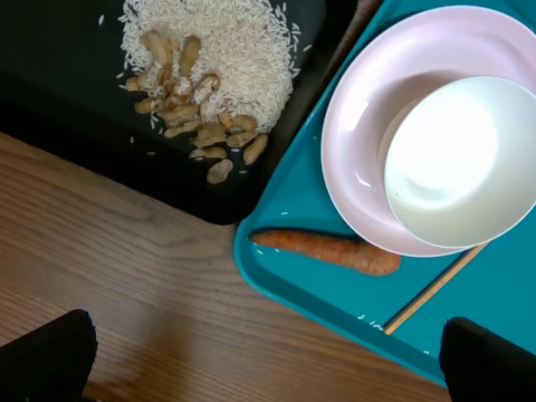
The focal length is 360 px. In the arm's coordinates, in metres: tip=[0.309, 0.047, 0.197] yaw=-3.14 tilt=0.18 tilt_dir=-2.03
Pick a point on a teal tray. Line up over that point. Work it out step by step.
Teal tray: at (515, 290)
Where the gripper would land: (248, 170)
Error right in the image ~ 0.253 m
Error up in the image ~ -0.117 m
Image right, in the arm's axes = (cos(yaw), sin(yaw)) = (cos(-3.14), sin(-3.14)) = (-1.000, -0.002)
Image up, in the arm's axes = (-sin(yaw), cos(yaw)) = (0.002, -1.000)
Move = error right * image right + error up * image up = 0.253 * (-1.000, -0.002) + (-0.117) * (0.002, -1.000) = (-0.253, 0.116) m
Target = tip + move = (0.309, 0.047) + (-0.253, 0.116) = (0.056, 0.163) m
Length of the move = sqrt((-0.253)**2 + 0.116**2) = 0.278 m
Already lined up (within 0.02 m)? 0.278 >= 0.02, so no
